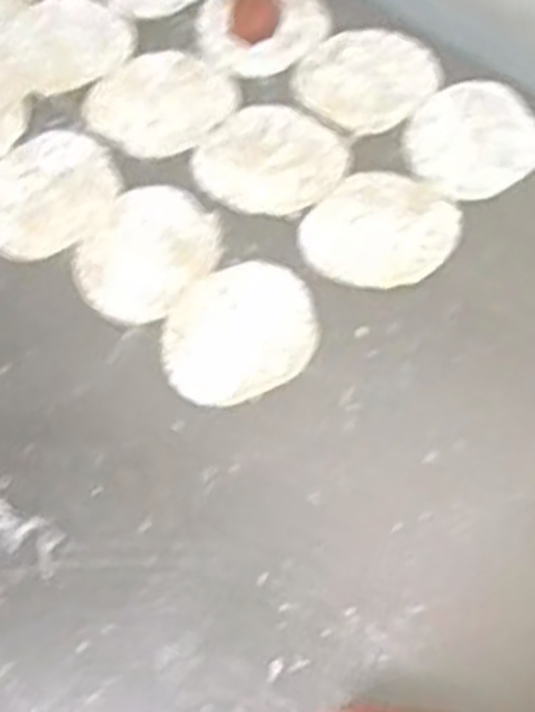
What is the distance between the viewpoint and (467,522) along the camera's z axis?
541 mm

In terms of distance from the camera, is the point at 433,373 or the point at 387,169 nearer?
the point at 433,373

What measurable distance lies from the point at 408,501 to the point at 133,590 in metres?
0.146

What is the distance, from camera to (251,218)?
0.632 meters

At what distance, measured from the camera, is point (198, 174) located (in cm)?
64.6

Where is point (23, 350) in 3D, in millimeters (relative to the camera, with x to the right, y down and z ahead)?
(-135, -3, 596)

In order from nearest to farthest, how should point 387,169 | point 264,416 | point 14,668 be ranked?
1. point 14,668
2. point 264,416
3. point 387,169

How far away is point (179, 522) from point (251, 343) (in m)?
0.108

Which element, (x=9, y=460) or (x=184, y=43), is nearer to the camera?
(x=9, y=460)

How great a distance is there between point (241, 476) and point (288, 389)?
56 millimetres

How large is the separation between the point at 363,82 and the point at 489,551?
30.8 centimetres

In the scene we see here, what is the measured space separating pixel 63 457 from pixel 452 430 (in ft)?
0.678

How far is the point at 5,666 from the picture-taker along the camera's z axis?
519 mm

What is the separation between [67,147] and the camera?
66.0 cm

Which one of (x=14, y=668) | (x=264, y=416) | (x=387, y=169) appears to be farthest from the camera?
(x=387, y=169)

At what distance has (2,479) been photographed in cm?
56.4

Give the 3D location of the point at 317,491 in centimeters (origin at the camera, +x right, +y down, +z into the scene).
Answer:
(2.6, 7.1, 55.2)

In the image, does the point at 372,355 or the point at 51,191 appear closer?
the point at 372,355

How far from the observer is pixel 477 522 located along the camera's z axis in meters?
0.541

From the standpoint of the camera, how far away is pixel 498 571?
52.9 cm

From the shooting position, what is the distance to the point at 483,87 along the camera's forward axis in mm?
664

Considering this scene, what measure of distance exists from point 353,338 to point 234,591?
15.5 centimetres

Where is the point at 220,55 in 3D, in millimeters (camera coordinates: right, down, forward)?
(-30, -193, 686)
